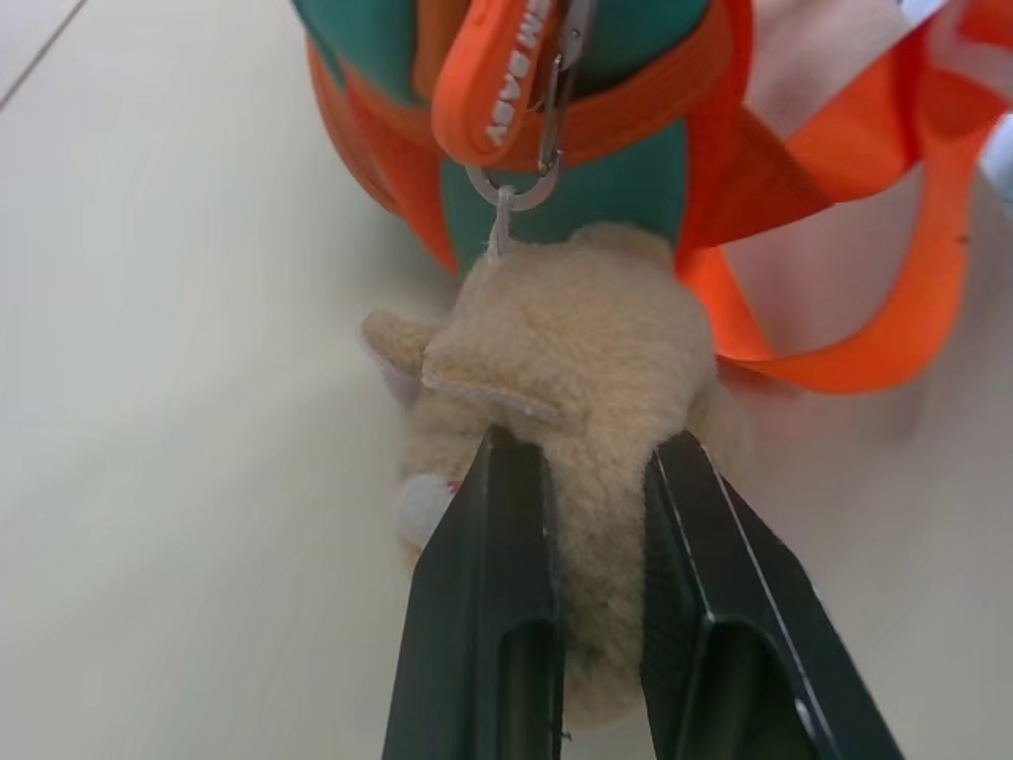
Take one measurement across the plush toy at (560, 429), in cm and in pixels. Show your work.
True span ≈ 6.8 cm
Endpoints: (525, 244), (615, 717)
Apparent span = sqrt((615 - 525)^2 + (717 - 244)^2) = 481 px
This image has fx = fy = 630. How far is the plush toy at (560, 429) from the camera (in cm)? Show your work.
Depth = focal length * true span / apparent span = 630 * 6.8 / 481 = 8.9 cm
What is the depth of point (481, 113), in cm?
7.0
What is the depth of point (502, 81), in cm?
6.8
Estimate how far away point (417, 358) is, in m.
0.110
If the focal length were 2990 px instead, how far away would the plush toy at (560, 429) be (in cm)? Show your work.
Depth = focal length * true span / apparent span = 2990 * 6.8 / 481 = 42.3 cm
